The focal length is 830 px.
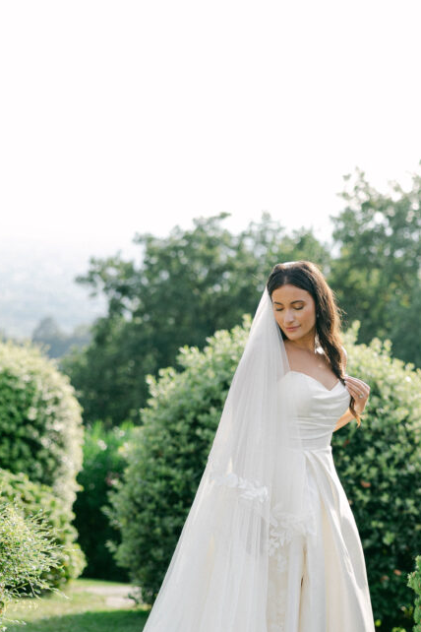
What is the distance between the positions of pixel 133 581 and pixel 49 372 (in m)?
3.34

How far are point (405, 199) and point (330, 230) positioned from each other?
267cm

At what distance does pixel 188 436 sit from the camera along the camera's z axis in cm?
728

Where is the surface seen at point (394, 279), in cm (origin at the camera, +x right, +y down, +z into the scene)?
(600, -120, 2680)

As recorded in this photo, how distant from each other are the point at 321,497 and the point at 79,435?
686cm

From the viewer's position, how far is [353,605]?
3.83m

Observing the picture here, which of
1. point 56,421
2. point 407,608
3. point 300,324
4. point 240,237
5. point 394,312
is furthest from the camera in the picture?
point 240,237

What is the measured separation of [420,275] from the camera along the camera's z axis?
26271mm

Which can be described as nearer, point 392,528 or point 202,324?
point 392,528

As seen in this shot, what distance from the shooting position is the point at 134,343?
2653 cm

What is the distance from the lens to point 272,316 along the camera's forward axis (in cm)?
398

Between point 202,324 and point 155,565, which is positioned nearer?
point 155,565

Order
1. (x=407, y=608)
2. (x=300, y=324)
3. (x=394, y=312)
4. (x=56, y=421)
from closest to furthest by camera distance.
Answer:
(x=300, y=324)
(x=407, y=608)
(x=56, y=421)
(x=394, y=312)

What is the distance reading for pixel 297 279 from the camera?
407 cm

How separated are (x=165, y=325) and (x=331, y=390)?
75.1 ft

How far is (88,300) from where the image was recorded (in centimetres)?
2859

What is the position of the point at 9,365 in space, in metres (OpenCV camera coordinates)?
(-2.46, 0.61, 10.23)

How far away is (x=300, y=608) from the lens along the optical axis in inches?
147

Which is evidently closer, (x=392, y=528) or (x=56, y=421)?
(x=392, y=528)

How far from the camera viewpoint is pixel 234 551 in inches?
141

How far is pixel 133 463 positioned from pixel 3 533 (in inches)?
149

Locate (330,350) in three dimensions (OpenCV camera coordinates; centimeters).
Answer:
(61, 18, 419)

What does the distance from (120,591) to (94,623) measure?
2.22 m
